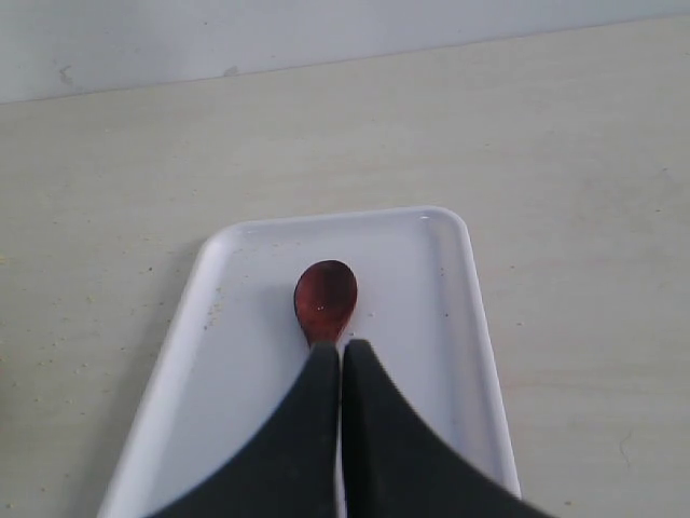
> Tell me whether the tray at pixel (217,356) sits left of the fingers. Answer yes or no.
Yes
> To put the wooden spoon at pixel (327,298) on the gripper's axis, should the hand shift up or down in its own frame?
Down
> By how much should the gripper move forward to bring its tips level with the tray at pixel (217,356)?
About 185 millimeters
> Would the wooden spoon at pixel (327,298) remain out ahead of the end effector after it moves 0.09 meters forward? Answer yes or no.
Yes
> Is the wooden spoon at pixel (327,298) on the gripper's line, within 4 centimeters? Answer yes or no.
No
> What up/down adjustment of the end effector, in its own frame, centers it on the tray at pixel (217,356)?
115 millimeters down
